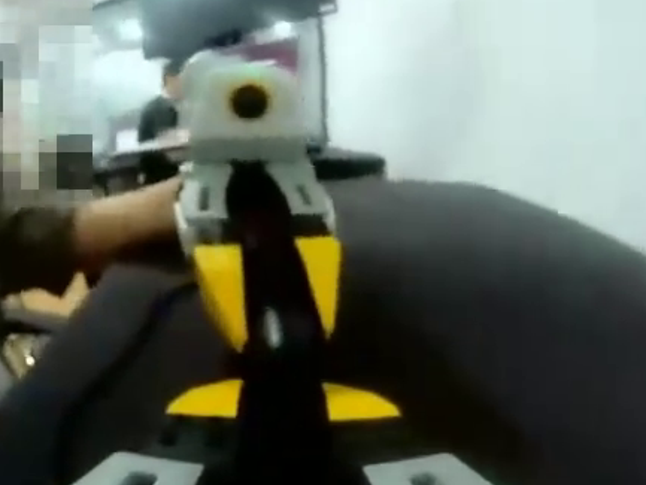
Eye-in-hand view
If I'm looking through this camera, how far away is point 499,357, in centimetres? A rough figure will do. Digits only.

15

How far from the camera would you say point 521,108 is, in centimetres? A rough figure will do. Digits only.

56

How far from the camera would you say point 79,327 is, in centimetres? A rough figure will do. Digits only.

16

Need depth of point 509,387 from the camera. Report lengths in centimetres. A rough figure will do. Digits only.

13

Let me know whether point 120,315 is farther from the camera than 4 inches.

yes

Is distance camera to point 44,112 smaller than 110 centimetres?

no

